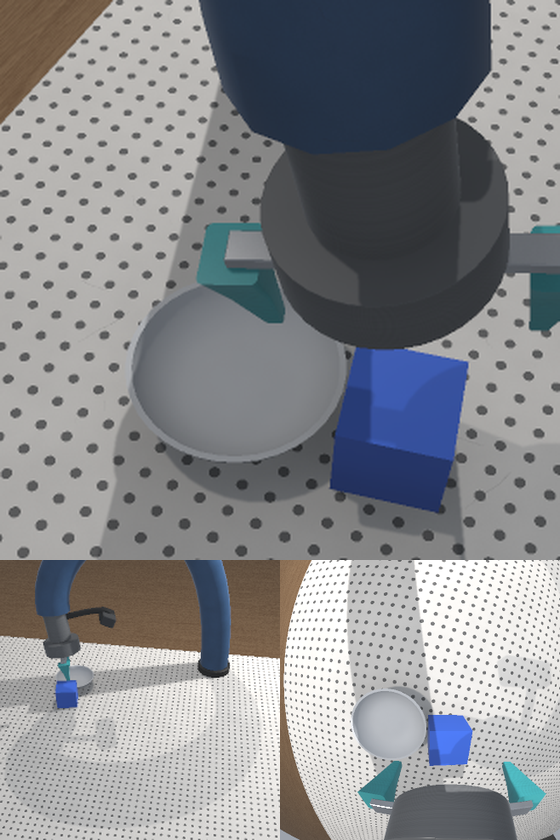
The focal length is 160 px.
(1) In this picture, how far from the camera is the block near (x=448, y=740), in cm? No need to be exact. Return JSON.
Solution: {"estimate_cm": 18}
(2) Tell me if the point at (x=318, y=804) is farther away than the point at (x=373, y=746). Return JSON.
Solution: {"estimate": true}
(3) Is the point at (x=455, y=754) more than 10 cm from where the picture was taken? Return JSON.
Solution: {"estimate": true}
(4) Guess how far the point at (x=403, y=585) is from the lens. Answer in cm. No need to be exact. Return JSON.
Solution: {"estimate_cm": 17}
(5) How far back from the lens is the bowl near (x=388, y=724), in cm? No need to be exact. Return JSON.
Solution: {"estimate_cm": 22}
